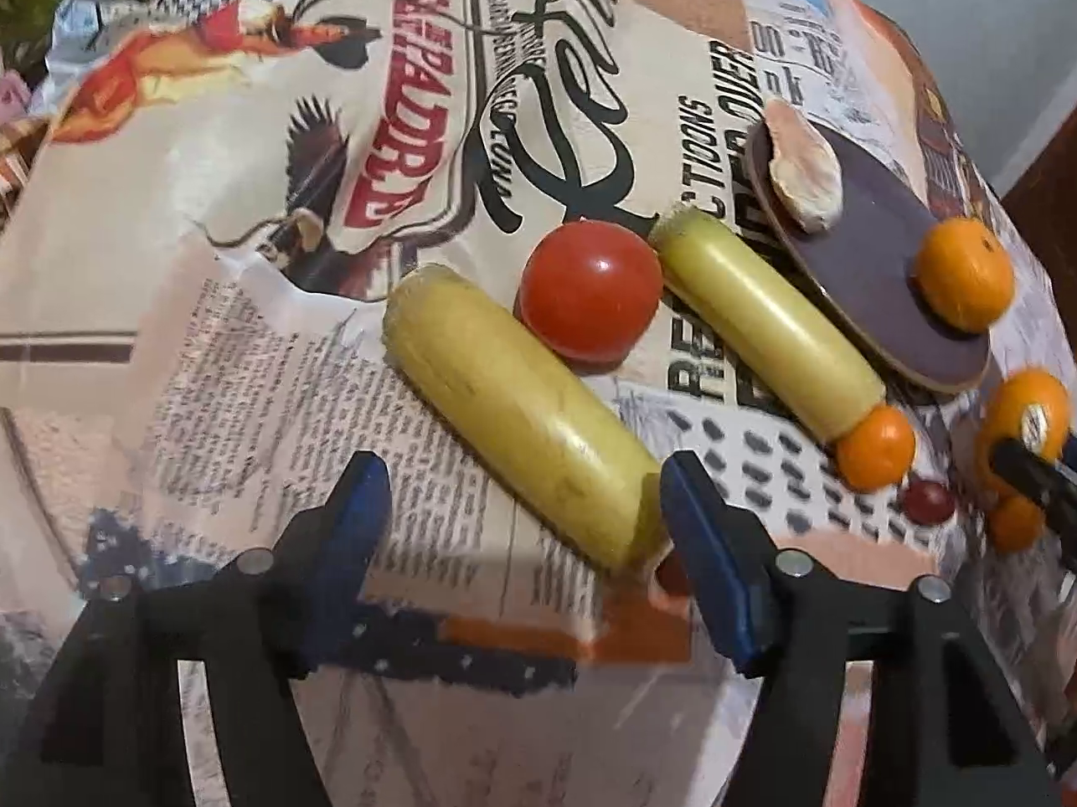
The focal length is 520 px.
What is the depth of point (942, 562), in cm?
14.9
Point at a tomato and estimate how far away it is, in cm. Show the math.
Position in the image: (591, 290)
Edge pixels: (535, 247), (645, 332)
Size in the image = √((645 − 535)² + (332 − 247)²) = 139 px
True size ≈ 4.6 cm
Depth = focal length × true size ÷ size in the image = 520 × 4.6 ÷ 139 = 17.2 cm
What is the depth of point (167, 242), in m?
0.164
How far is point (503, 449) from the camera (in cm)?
13.8
